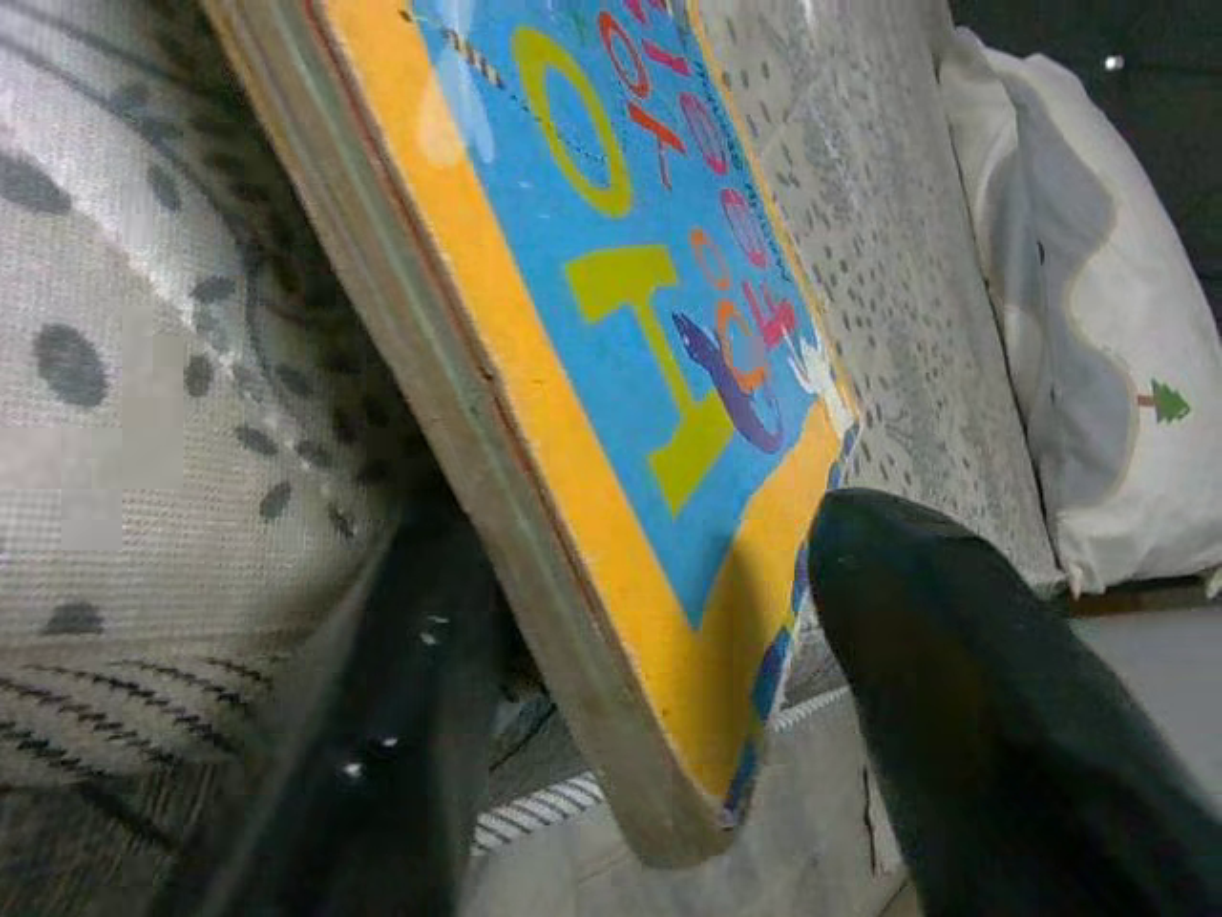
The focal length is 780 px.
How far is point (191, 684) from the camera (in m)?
0.072
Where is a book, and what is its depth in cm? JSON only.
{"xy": [537, 195], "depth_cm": 9.6}
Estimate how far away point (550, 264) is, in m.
0.093
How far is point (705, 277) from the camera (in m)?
0.149
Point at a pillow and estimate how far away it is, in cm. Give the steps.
Position in the image: (1114, 354)
Edges: (1035, 55), (1171, 576)
Span in pixels = sqrt((1171 - 1035)**2 + (576 - 55)**2) = 538 px
True span ~ 60.1 cm
Depth = focal length * true span / span in pixels = 780 * 60.1 / 538 = 87.1 cm
